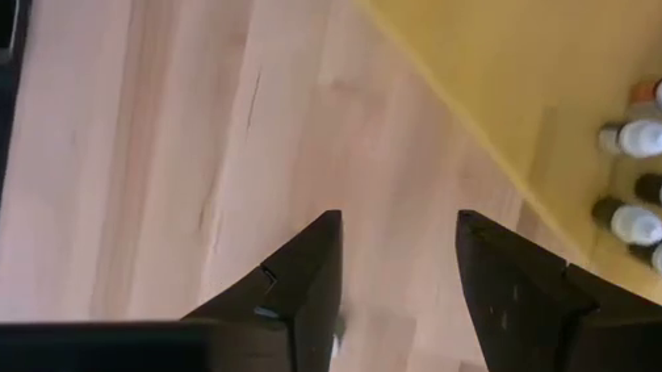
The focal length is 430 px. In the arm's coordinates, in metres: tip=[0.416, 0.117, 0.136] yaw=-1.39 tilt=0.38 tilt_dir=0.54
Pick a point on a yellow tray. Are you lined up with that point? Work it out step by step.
Yellow tray: pixel (531, 32)
Spot straight below the gripper: (418, 193)
Error right in the image ≈ 0.061 m
Error up in the image ≈ 0.091 m
Image right, in the arm's axes = (cos(yaw), sin(yaw)) = (cos(-1.39), sin(-1.39)) = (0.180, -0.984)
Image up, in the arm's axes = (-sin(yaw), cos(yaw)) = (0.984, 0.180)
Move = error right × image right + error up × image up = 0.061 × (0.180, -0.984) + 0.091 × (0.984, 0.180) = (0.101, -0.044) m
Goal = tip + move = (0.416, 0.117) + (0.101, -0.044) = (0.517, 0.073) m
Distance to move = √(0.101² + (-0.044)²) = 0.110 m
Lined up (within 0.02 m)? 0.110 ≥ 0.02, so no
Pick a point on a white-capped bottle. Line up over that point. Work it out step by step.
White-capped bottle: pixel (639, 138)
Spot straight below the gripper: (418, 193)
Error right in the image ≈ 0.103 m
Error up in the image ≈ 0.030 m
Image right, in the arm's axes = (cos(yaw), sin(yaw)) = (cos(-1.39), sin(-1.39)) = (0.180, -0.984)
Image up, in the arm's axes = (-sin(yaw), cos(yaw)) = (0.984, 0.180)
Move = error right × image right + error up × image up = 0.103 × (0.180, -0.984) + 0.030 × (0.984, 0.180) = (0.048, -0.096) m
Goal = tip + move = (0.416, 0.117) + (0.048, -0.096) = (0.464, 0.021) m
Distance to move = √(0.048² + (-0.096)²) = 0.107 m
Lined up already (within 0.02 m)? 0.107 ≥ 0.02, so no
